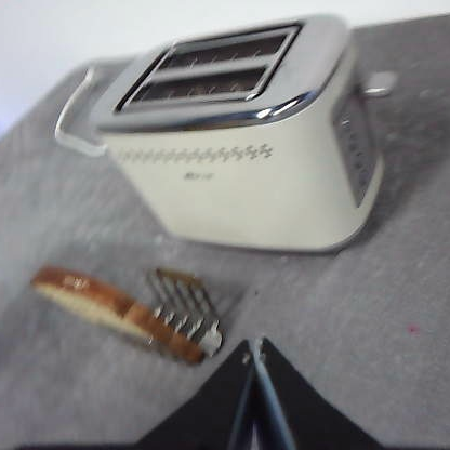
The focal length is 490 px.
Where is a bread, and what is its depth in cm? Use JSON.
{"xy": [93, 300], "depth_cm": 36.8}
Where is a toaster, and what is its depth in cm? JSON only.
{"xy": [238, 130], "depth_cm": 38.0}
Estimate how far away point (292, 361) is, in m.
0.425
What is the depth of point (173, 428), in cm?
8.4
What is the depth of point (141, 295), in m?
0.547
